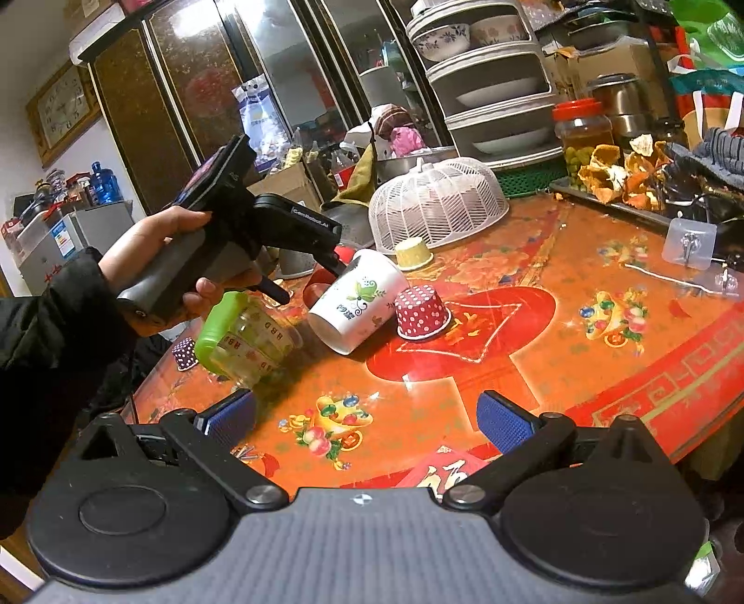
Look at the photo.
In this picture, the white paper cup is positioned, with respect to the cluttered tray at (559, 185), to the left.
Sliding the white paper cup over to the cluttered tray at (559, 185) would move it in the image in this vertical direction: up.
the cluttered tray at (559, 185) is the destination; in depth from the camera, the white paper cup goes farther
